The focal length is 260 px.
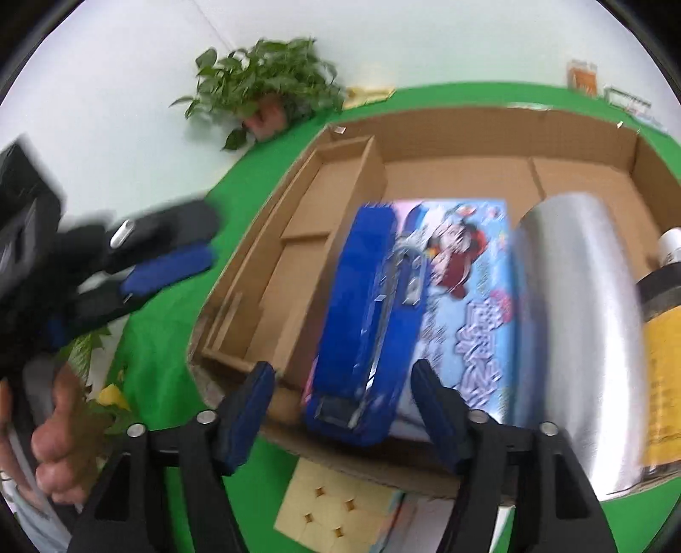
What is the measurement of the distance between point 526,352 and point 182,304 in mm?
404

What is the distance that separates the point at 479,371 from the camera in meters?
0.099

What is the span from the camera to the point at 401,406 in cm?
10.8

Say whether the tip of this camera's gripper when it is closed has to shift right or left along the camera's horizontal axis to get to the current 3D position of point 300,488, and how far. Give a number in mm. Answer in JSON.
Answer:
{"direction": "left", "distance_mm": 27}

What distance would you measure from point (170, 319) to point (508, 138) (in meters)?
0.508

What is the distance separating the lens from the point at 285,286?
20.2cm

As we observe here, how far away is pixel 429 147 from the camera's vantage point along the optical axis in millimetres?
254

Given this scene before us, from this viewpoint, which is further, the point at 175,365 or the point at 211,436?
the point at 175,365

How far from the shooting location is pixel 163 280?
10.4cm

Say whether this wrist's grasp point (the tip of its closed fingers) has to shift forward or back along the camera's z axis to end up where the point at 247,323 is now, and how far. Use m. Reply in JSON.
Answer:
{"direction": "forward", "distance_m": 0.058}

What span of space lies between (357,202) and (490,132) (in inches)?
6.95

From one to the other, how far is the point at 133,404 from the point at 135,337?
154 millimetres

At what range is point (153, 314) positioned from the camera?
0.385m

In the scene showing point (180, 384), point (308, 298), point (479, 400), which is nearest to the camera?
point (479, 400)

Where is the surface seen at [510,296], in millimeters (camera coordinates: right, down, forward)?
(82, 1, 108)

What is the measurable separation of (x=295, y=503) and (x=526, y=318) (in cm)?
17.3

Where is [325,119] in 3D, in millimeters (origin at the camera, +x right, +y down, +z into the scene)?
(-42, -468, 588)

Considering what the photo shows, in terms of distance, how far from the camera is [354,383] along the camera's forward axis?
0.358ft

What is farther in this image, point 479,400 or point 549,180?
point 549,180

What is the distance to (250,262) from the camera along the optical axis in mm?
198

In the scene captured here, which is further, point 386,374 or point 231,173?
point 231,173

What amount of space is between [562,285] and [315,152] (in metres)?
0.261

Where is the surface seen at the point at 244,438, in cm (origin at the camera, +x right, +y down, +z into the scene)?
(-3.0, 4.5, 6.9)

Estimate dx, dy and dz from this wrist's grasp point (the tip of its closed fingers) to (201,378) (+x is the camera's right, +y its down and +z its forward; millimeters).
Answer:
(-96, 20, 24)

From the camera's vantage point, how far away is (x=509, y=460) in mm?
53

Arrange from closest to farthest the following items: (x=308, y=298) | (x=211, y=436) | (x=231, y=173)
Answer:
(x=211, y=436)
(x=308, y=298)
(x=231, y=173)

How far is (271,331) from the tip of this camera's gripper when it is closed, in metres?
0.076
